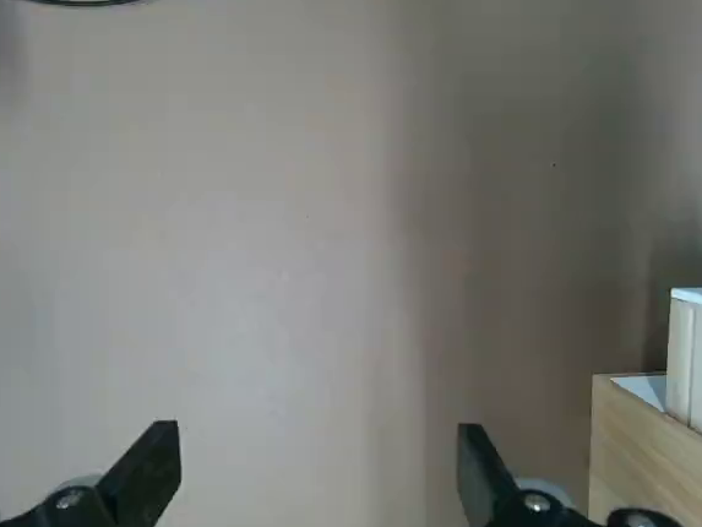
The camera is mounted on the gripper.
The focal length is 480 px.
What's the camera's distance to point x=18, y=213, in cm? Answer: 56.6 centimeters
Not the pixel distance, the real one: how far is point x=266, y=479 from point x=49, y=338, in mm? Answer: 327 millimeters
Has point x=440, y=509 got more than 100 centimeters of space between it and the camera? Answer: No
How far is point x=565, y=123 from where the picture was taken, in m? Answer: 0.557 meters
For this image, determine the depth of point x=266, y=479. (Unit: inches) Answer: 23.9 inches
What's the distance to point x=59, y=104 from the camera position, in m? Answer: 0.552 meters
